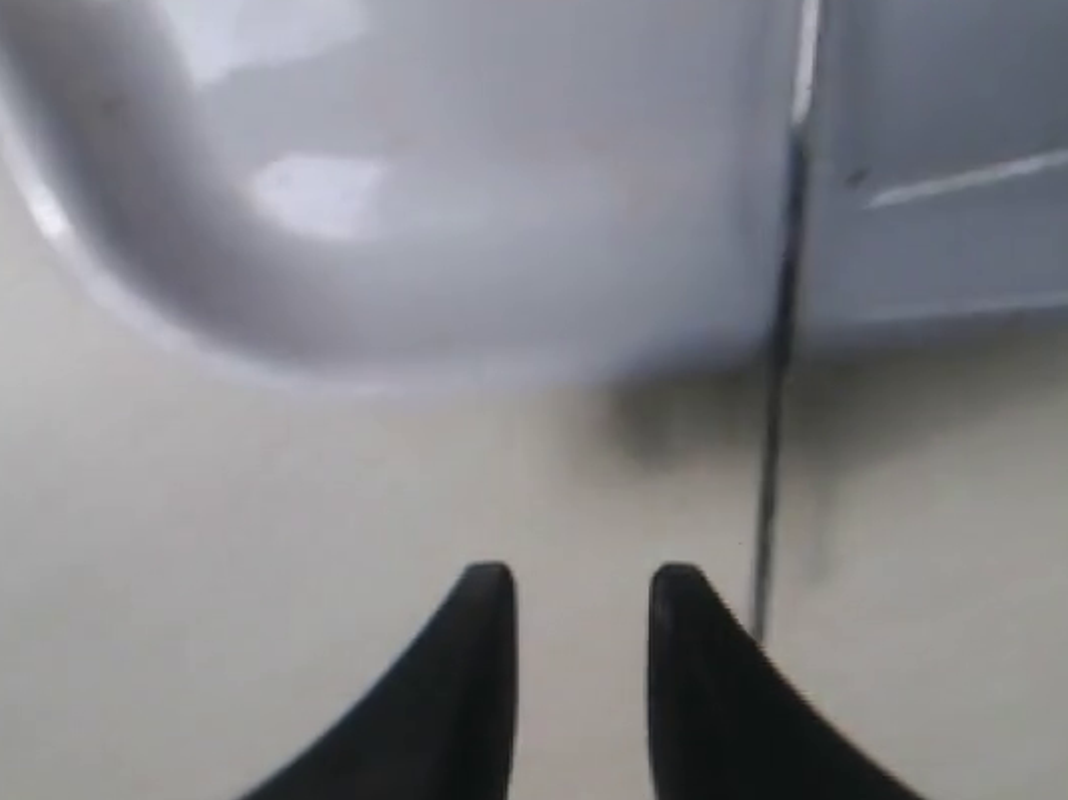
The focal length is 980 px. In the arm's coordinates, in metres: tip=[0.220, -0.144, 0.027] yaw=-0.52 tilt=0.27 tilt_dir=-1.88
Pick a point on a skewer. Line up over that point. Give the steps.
Skewer: at (777, 338)
Spot straight below the gripper: (576, 476)
Gap right in the image ≈ 0.027 m
Gap up in the image ≈ 0.023 m
Image right, in the arm's axes = (cos(yaw), sin(yaw)) = (cos(-0.52), sin(-0.52)) = (0.868, -0.497)
Image up, in the arm's axes = (-sin(yaw), cos(yaw)) = (0.497, 0.868)
Move = gap right · image right + gap up · image up = 0.027 · (0.868, -0.497) + 0.023 · (0.497, 0.868) = (0.035, 0.007) m
Target = tip + move = (0.220, -0.144) + (0.035, 0.007) = (0.255, -0.137) m
Length of the move = √(0.035² + 0.007²) = 0.036 m
Lined up before the move (within 0.02 m)? 0.036 ≥ 0.02, so no
